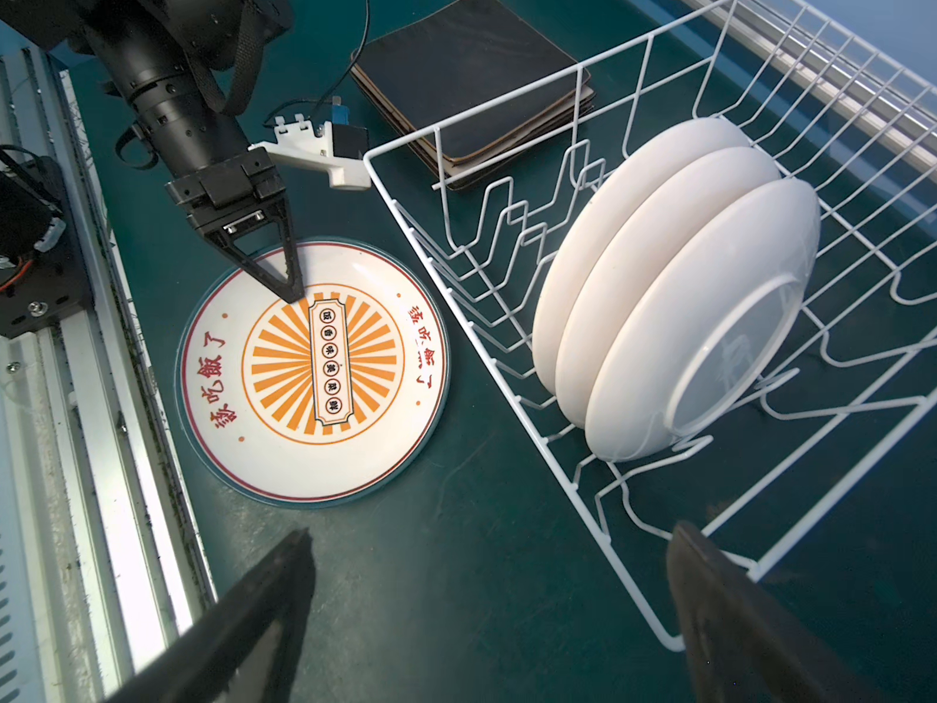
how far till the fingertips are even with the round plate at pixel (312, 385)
217 millimeters.
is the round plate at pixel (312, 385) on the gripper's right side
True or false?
False.
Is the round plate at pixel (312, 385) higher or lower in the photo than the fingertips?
Higher.
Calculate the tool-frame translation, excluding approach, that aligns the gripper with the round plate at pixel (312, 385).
Left: 145 millimeters; down: 103 millimeters.
